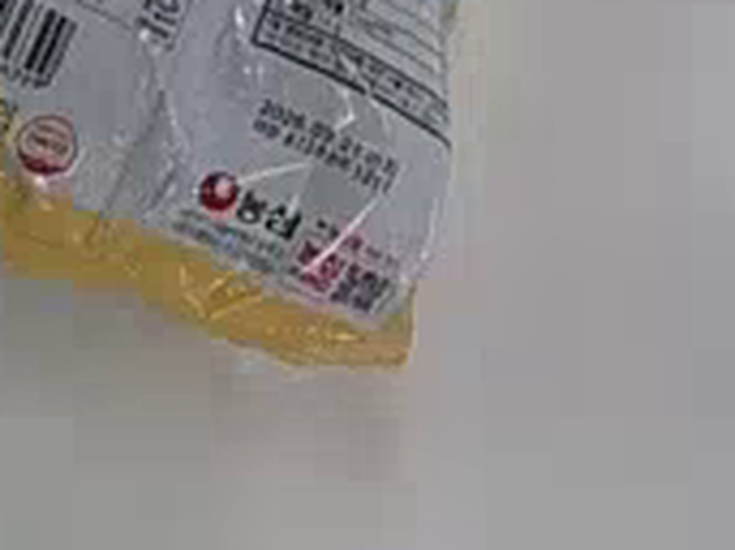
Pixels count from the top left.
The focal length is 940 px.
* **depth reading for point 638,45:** 394 mm
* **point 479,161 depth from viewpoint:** 329 mm
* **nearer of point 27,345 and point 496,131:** Point 27,345
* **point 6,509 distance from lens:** 214 mm
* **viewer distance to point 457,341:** 309 mm
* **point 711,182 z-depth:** 407 mm
